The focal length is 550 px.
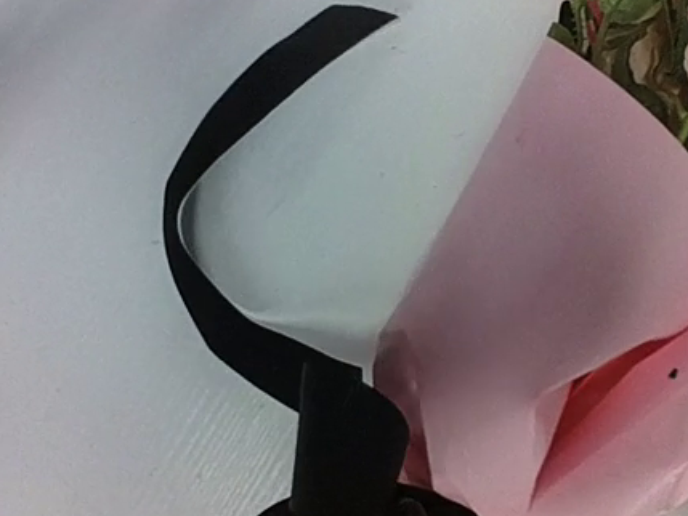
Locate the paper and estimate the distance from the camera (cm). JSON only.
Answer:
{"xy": [603, 262], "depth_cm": 12.5}

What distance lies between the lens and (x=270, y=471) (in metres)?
0.23

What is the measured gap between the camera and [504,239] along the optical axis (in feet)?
0.48

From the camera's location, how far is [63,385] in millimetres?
263

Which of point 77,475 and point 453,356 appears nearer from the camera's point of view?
point 453,356

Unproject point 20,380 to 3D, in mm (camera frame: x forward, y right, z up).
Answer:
(271, -183, -69)

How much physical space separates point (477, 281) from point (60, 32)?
0.33 meters

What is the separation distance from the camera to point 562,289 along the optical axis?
131 mm

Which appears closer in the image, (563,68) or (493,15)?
(563,68)

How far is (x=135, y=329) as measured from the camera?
0.26 metres

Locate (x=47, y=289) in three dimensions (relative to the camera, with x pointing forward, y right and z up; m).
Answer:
(0.278, -0.165, -0.018)

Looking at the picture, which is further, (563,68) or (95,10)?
(95,10)

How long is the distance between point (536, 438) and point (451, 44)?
196mm

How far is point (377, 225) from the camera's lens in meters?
0.24

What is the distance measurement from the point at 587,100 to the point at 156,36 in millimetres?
256

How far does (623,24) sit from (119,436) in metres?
0.29

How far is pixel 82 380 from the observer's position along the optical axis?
0.857 ft

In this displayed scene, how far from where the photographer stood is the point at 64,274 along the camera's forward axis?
277 mm
